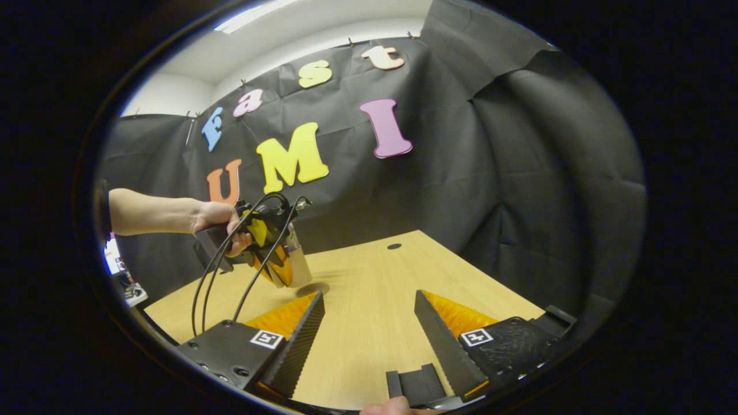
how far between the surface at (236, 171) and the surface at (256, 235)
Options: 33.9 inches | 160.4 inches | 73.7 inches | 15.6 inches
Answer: 33.9 inches
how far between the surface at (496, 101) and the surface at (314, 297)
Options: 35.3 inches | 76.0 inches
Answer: 35.3 inches
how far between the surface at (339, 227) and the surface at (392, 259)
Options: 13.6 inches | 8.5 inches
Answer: 13.6 inches
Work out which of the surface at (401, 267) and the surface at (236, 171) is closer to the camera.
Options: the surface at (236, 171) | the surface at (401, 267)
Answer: the surface at (401, 267)
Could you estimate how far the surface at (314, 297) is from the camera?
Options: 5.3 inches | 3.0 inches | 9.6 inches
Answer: 5.3 inches
